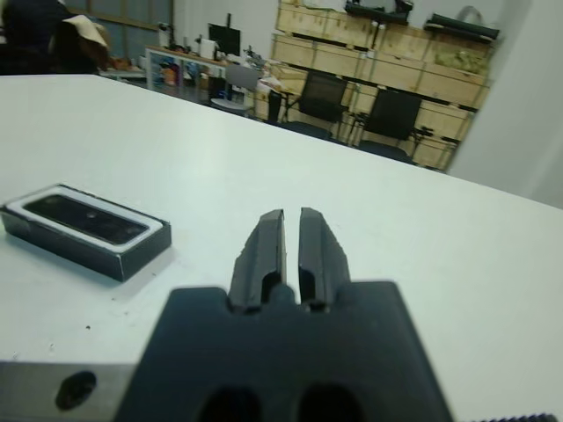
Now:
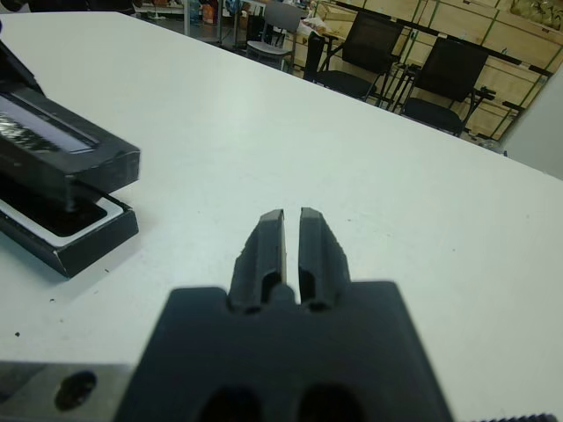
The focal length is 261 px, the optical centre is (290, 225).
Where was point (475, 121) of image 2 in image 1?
[420, 155]
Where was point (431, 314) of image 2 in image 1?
[421, 288]
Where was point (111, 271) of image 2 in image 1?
[157, 274]
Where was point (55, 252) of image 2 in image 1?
[119, 256]
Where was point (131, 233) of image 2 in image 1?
[167, 245]
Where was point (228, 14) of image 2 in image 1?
[188, 76]
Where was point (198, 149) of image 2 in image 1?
[201, 181]
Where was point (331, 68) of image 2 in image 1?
[290, 119]
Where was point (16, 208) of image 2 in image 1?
[69, 226]
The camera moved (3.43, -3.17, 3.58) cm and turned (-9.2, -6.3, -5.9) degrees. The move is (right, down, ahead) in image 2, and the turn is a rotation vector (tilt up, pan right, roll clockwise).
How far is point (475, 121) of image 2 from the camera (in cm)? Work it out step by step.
Match in image 1: (420, 155)
Lens distortion: small
Without the rotation = (420, 155) rotated by (9.2, 6.3, 5.9) degrees = (477, 119)
Parallax in x = 477 - 475 = 2 px, too small to triangulate
Estimated depth ~ 215.5 cm
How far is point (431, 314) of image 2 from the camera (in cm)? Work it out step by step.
Match in image 1: (421, 288)
Lens distortion: small
Without the rotation = (421, 288) rotated by (9.2, 6.3, 5.9) degrees = (449, 262)
Parallax in y = 262 - 314 = -52 px
Pixels from centre = 262 - 225 = 37 px
Depth = (focal length * move down - pixels from centre * move ahead) / parallax = (261 * (-3.17) - 37 * 3.58) / (-52) = (-827.37 - 132.46) / (-52) = -959.83 / (-52) = 18.5 cm
